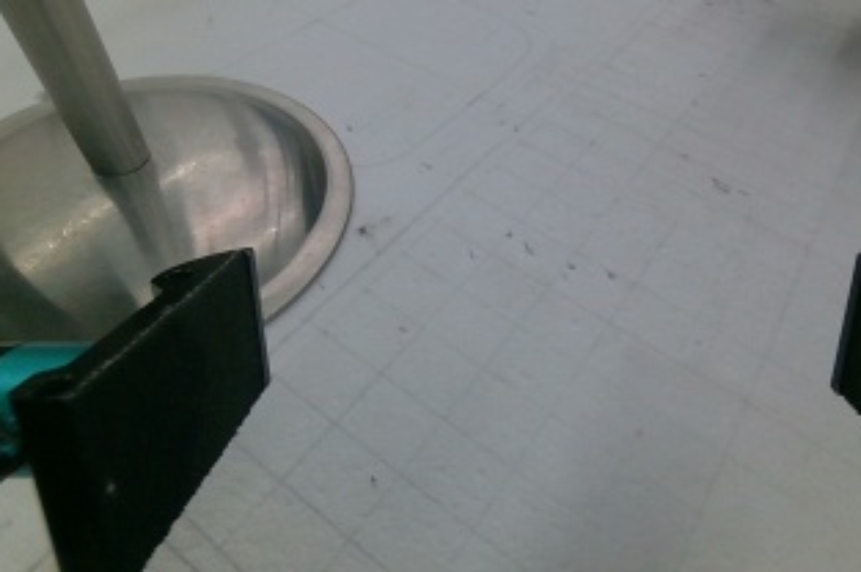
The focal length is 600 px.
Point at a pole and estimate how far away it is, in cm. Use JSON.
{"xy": [53, 37], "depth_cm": 15.8}
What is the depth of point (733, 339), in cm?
19.7
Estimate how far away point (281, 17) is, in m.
0.30
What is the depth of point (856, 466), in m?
0.17
